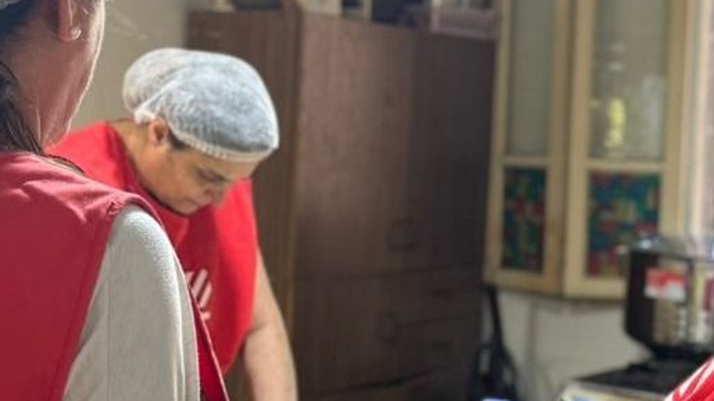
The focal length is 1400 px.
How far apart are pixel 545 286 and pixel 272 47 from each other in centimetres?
129

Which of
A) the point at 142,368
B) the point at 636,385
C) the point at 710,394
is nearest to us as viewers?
the point at 142,368

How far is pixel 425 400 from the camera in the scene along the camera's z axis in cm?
433

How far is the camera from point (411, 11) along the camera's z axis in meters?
4.41

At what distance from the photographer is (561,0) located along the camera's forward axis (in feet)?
14.4

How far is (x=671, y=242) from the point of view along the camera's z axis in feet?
12.6

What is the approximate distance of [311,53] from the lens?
3789 mm

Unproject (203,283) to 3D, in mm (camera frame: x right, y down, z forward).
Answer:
(-287, 158, 2682)

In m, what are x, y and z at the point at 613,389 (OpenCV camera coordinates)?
(0.67, 0.49, 3.60)

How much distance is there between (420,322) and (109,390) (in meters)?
3.45

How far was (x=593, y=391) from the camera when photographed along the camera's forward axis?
3.62 meters

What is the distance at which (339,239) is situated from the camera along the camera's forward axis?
156 inches

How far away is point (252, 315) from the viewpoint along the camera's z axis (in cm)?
291

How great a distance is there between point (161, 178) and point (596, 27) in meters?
2.17

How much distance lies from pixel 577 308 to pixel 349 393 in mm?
913

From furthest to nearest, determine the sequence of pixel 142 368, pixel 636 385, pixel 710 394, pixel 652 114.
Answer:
pixel 652 114 > pixel 636 385 > pixel 710 394 > pixel 142 368

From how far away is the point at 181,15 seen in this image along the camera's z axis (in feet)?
12.9

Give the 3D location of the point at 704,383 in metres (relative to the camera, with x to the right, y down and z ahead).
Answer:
(0.37, 0.19, 1.46)

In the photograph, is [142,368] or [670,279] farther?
[670,279]

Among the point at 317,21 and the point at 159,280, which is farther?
the point at 317,21

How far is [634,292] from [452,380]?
0.91 meters

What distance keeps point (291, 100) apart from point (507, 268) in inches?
46.8

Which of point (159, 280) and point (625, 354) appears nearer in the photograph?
point (159, 280)
